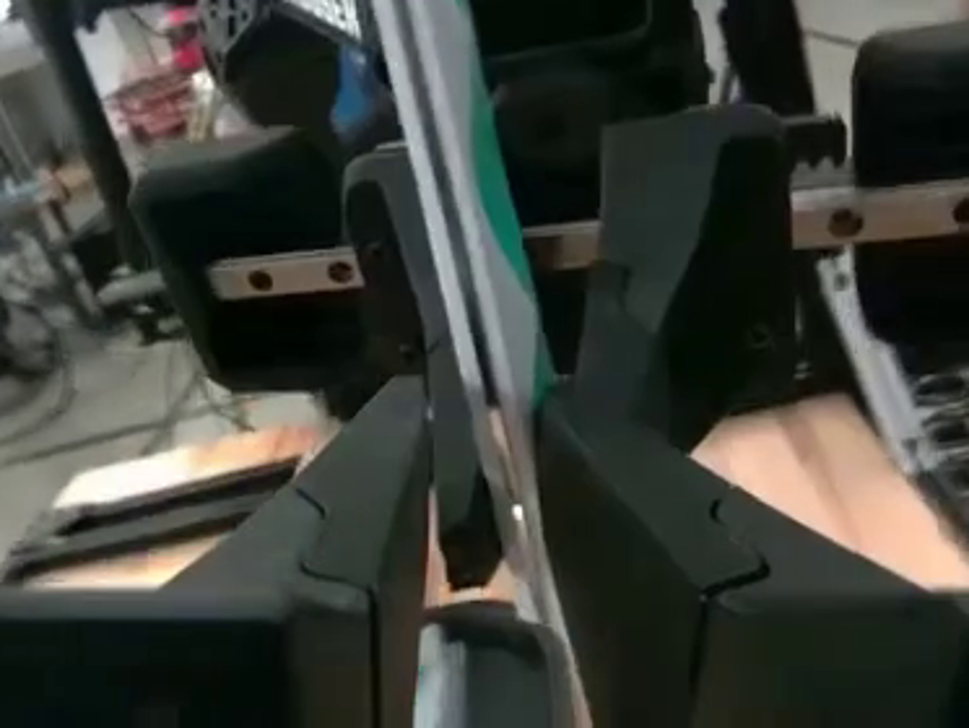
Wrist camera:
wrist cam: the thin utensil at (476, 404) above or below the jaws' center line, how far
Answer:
up 0.1 inches
